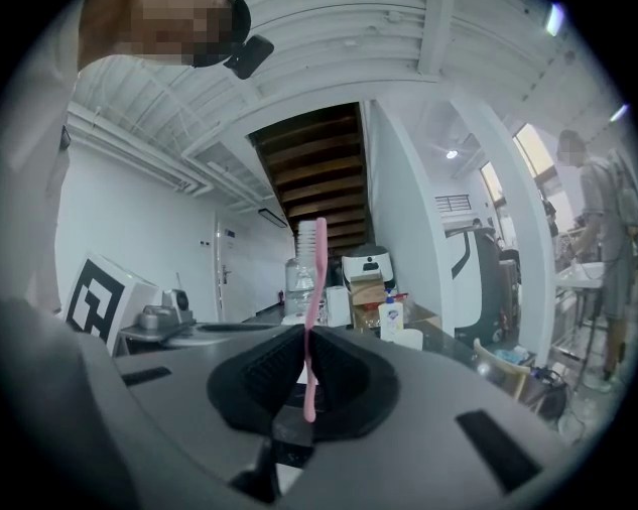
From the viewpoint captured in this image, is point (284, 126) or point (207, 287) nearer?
point (284, 126)

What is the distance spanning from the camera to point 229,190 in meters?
2.329

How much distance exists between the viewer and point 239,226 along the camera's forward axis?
286.5cm

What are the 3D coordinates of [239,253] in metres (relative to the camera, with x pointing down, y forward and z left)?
(-0.027, 2.776, 1.562)

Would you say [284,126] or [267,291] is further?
[267,291]

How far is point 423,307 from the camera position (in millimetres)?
1003

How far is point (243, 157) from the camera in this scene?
1546 mm

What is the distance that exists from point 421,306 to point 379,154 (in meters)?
1.557

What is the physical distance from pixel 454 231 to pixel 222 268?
3072 millimetres

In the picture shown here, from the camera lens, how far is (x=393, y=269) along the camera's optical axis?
1.744m

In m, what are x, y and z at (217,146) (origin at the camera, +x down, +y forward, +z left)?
(-1.367, 1.444, 1.273)

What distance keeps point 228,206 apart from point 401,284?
3.105m

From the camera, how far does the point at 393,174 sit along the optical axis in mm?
1224

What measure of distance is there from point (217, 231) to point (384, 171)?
2.638 metres

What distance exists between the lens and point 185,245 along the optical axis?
1705 mm

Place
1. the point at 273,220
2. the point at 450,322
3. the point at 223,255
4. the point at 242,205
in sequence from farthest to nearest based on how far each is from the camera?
the point at 273,220 → the point at 242,205 → the point at 223,255 → the point at 450,322

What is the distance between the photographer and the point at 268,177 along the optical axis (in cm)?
174.0
